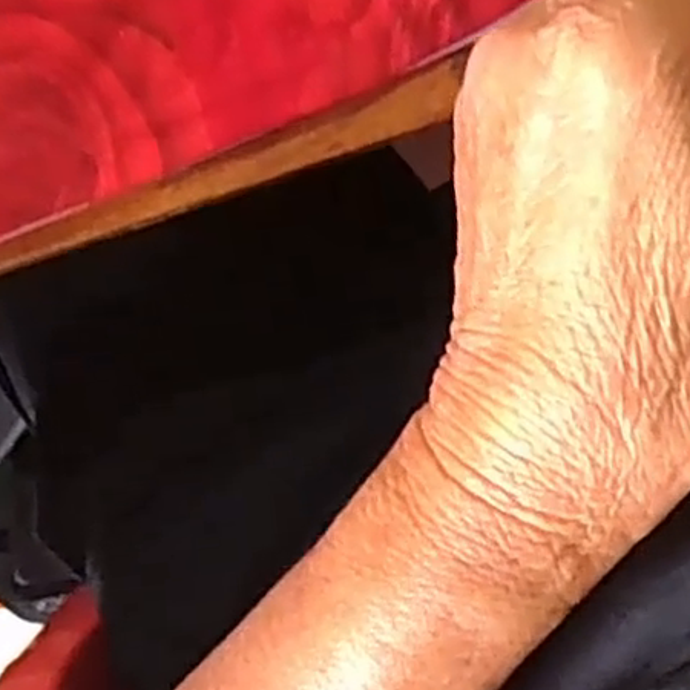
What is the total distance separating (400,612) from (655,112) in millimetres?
98

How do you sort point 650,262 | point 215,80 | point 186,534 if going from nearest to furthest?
point 650,262
point 215,80
point 186,534

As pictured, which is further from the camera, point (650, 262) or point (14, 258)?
point (14, 258)

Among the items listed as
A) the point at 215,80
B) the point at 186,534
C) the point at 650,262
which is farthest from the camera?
the point at 186,534

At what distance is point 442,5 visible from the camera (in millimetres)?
258

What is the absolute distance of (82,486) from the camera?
36.9cm

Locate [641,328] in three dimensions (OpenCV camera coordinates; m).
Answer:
(0.050, -0.003, 0.160)

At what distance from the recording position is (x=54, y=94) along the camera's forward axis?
0.279 meters

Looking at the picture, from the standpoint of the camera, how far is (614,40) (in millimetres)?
156

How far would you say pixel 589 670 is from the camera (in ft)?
0.658

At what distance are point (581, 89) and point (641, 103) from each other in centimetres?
1.1

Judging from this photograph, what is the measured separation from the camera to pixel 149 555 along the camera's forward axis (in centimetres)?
37.3

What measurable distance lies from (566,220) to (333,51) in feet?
0.398

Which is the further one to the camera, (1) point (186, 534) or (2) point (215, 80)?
(1) point (186, 534)

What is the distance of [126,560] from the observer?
0.369 m

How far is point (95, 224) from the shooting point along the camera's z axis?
0.939ft

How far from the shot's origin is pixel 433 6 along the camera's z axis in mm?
258

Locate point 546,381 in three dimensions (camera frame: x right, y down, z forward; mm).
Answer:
(35, 6, 167)

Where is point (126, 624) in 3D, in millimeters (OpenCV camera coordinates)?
(-76, 100, 365)

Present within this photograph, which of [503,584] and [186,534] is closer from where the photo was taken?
[503,584]

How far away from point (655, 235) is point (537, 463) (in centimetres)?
4.4

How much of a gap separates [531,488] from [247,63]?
0.494ft
